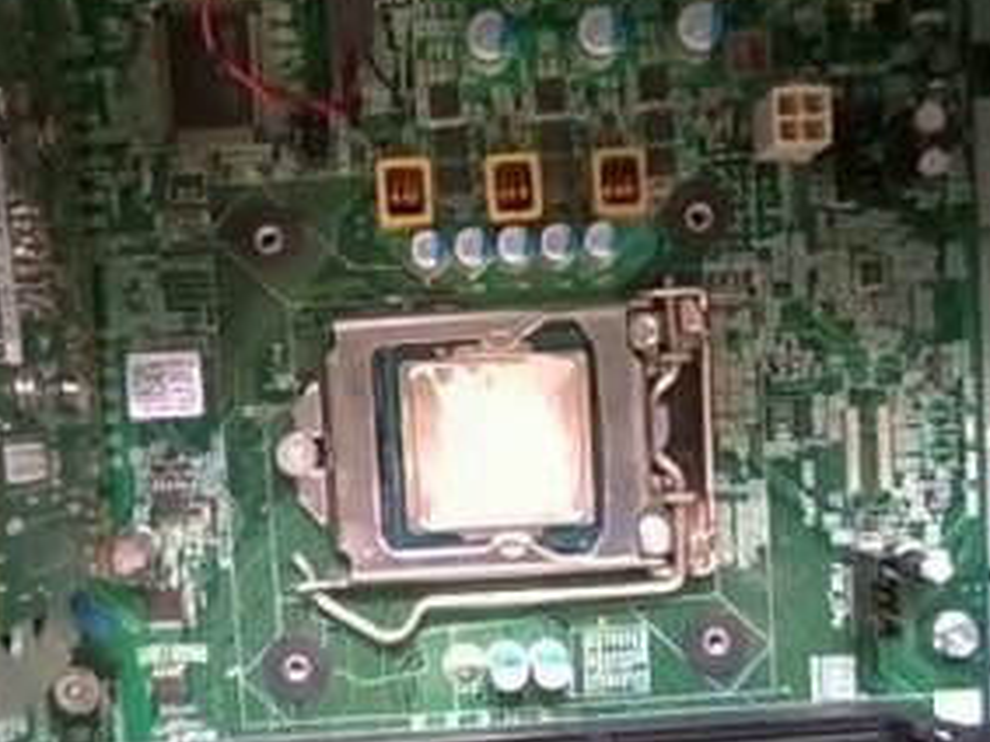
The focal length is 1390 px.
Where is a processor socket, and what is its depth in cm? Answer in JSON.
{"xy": [495, 446], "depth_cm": 23.9}
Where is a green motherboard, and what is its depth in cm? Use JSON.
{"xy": [564, 68], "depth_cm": 24.0}
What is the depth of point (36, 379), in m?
0.197
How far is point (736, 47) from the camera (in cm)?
23.6
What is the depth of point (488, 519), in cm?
24.1
